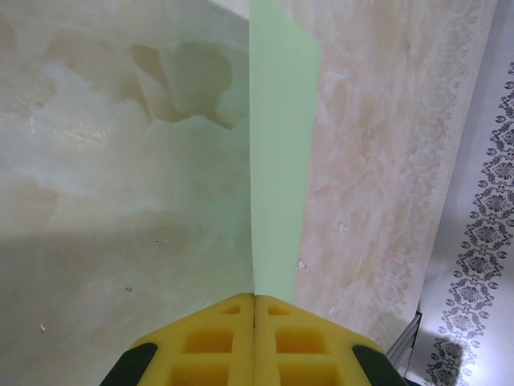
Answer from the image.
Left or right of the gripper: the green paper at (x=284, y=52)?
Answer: Right.
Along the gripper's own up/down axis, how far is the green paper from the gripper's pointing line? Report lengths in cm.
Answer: Up by 6.8 cm.
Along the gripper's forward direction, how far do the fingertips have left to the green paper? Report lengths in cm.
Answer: About 7.8 cm.
